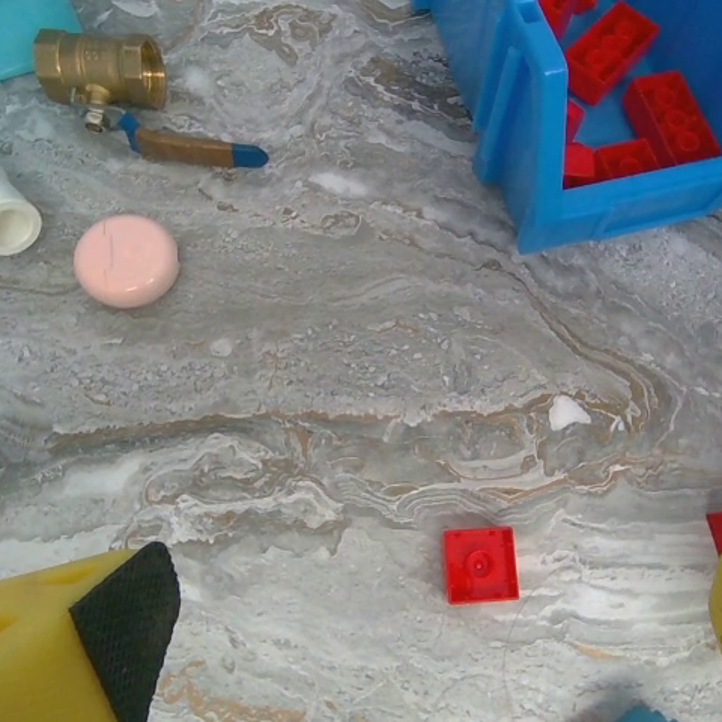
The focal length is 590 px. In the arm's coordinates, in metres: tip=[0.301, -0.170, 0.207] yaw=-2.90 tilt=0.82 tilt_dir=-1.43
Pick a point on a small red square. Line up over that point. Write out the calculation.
Small red square: at (482, 566)
Where the gripper would land: (394, 588)
Error right in the picture ~ 0.038 m
Error up in the picture ~ 0.009 m
Picture right, in the arm's axes = (cos(yaw), sin(yaw)) = (cos(-2.90), sin(-2.90)) = (-0.971, -0.239)
Picture up, in the arm's axes = (-sin(yaw), cos(yaw)) = (0.239, -0.971)
Move = error right * picture right + error up * picture up = 0.038 * (-0.971, -0.239) + 0.009 * (0.239, -0.971) = (-0.035, -0.018) m
Target = tip + move = (0.301, -0.170) + (-0.035, -0.018) = (0.266, -0.188) m
Length of the move = sqrt((-0.035)**2 + (-0.018)**2) = 0.039 m
Lined up before the move (within 0.02 m)? 0.039 >= 0.02, so no
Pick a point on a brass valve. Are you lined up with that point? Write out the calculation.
Brass valve: at (109, 72)
Where the gripper would land: (394, 588)
Error right in the picture ~ -0.159 m
Error up in the picture ~ 0.256 m
Picture right, in the arm's axes = (cos(yaw), sin(yaw)) = (cos(-2.90), sin(-2.90)) = (-0.971, -0.239)
Picture up, in the arm's axes = (-sin(yaw), cos(yaw)) = (0.239, -0.971)
Move = error right * picture right + error up * picture up = -0.159 * (-0.971, -0.239) + 0.256 * (0.239, -0.971) = (0.216, -0.211) m
Target = tip + move = (0.301, -0.170) + (0.216, -0.211) = (0.517, -0.381) m
Length of the move = sqrt(0.216**2 + (-0.211)**2) = 0.302 m
Lined up (within 0.02 m)? 0.302 >= 0.02, so no
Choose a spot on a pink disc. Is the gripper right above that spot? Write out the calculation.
Pink disc: at (127, 260)
Where the gripper would land: (394, 588)
Error right in the picture ~ -0.136 m
Error up in the picture ~ 0.150 m
Picture right, in the arm's axes = (cos(yaw), sin(yaw)) = (cos(-2.90), sin(-2.90)) = (-0.971, -0.239)
Picture up, in the arm's axes = (-sin(yaw), cos(yaw)) = (0.239, -0.971)
Move = error right * picture right + error up * picture up = -0.136 * (-0.971, -0.239) + 0.150 * (0.239, -0.971) = (0.168, -0.113) m
Target = tip + move = (0.301, -0.170) + (0.168, -0.113) = (0.469, -0.283) m
Length of the move = sqrt(0.168**2 + (-0.113)**2) = 0.202 m
Lined up (within 0.02 m)? 0.202 >= 0.02, so no
